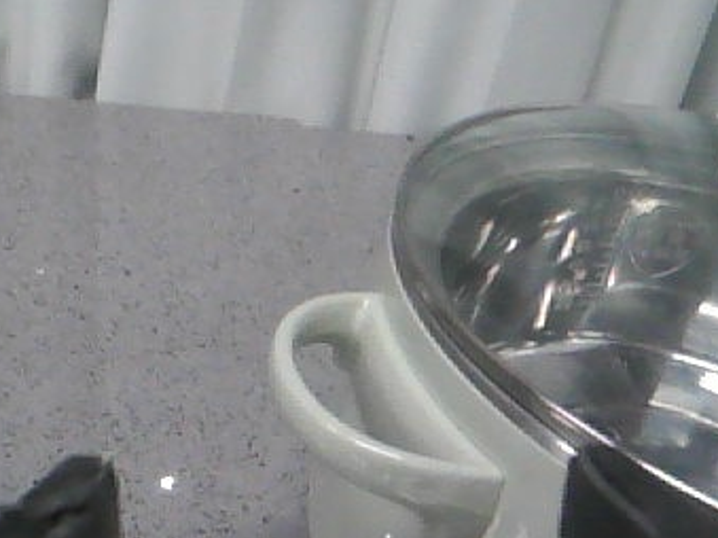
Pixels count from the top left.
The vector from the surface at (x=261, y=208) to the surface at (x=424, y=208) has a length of 10.8 inches.
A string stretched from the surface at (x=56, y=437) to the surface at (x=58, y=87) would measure 12.2 inches.
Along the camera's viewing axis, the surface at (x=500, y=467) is 8.9 inches out.
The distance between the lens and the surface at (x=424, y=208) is 12.1 inches.
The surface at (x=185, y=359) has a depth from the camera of 17.5 inches.
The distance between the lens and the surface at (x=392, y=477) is 8.8 inches.
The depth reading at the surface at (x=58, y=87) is 25.1 inches.
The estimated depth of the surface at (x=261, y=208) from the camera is 22.5 inches.
